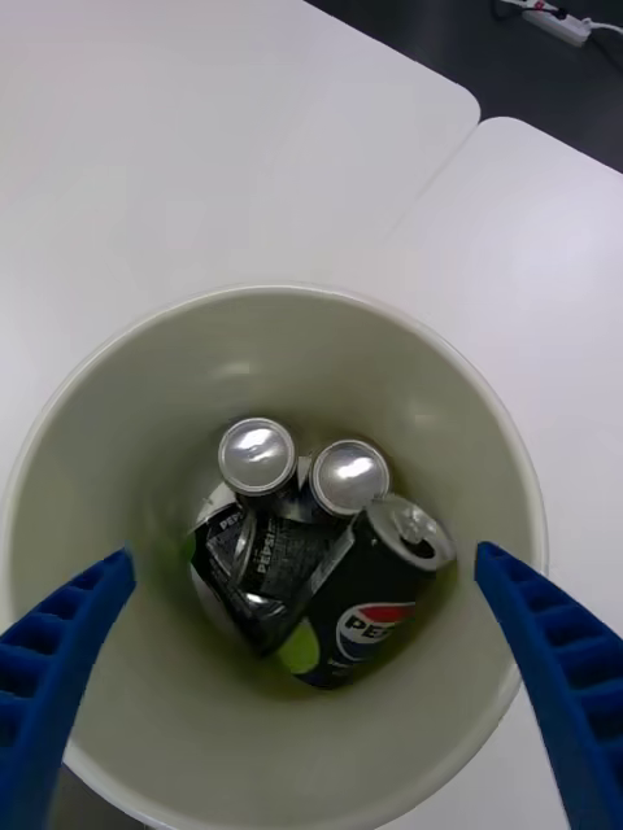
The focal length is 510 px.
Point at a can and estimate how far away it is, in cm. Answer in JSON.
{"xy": [379, 572], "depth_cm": 25.0}
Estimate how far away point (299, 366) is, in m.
0.277
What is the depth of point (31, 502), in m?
0.198
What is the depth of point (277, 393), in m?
0.304
